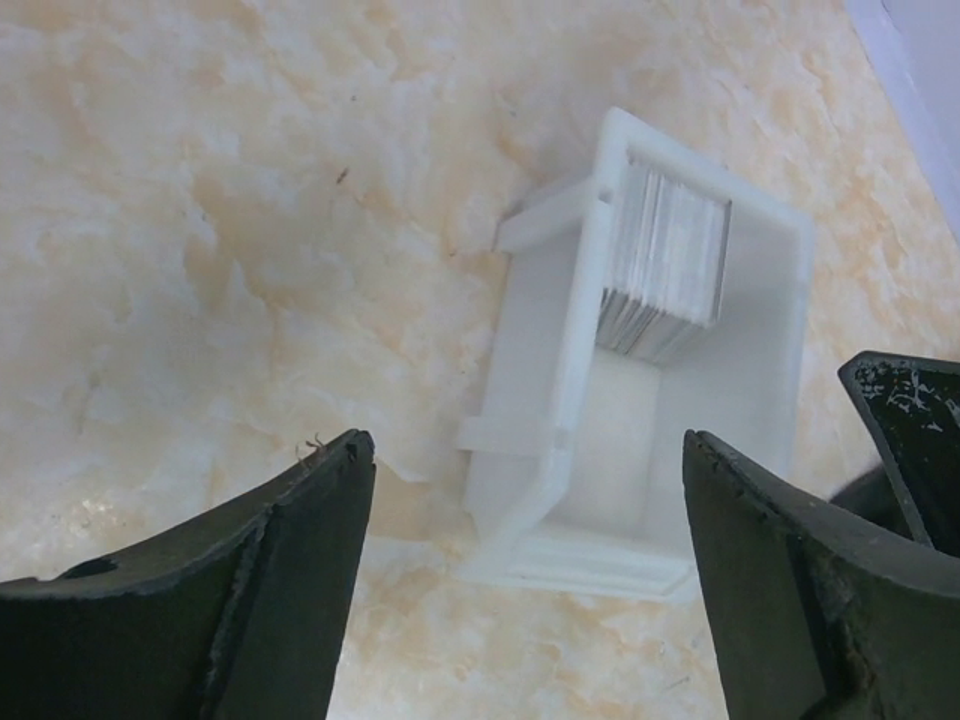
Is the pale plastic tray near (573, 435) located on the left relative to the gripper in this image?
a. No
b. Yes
a.
